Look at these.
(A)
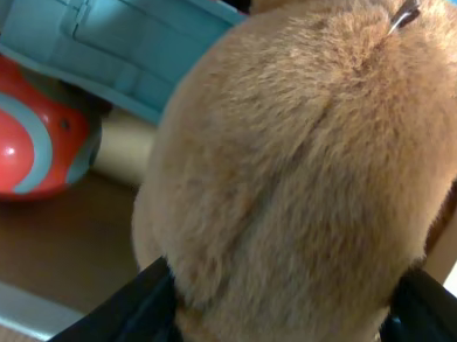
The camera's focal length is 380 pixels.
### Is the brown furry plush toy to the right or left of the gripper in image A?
Right.

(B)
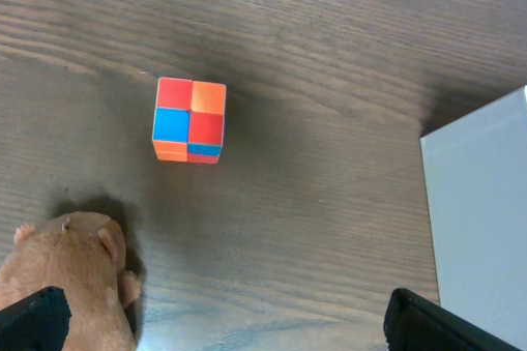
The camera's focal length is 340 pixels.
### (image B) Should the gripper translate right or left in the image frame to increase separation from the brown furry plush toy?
Right.

